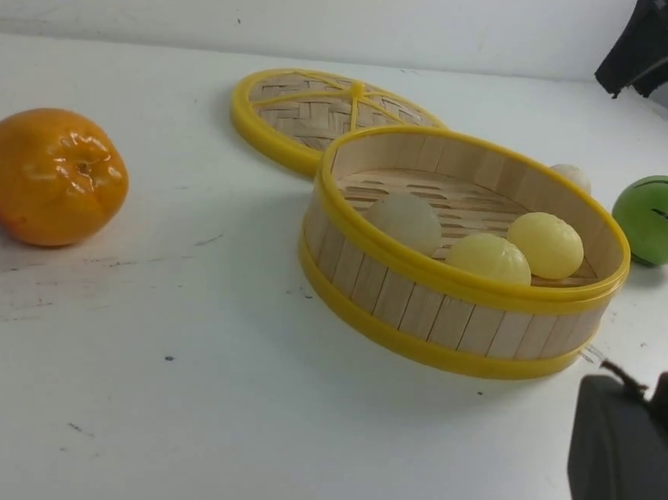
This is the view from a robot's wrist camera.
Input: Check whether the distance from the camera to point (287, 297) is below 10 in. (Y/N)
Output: N
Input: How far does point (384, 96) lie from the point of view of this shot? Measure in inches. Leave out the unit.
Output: 27.9
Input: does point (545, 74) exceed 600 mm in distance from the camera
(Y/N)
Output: Y
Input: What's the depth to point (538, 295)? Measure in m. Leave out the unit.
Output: 0.398
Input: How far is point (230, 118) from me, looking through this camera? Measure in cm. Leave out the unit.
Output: 65.0
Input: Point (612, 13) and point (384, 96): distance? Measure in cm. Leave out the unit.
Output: 53.4
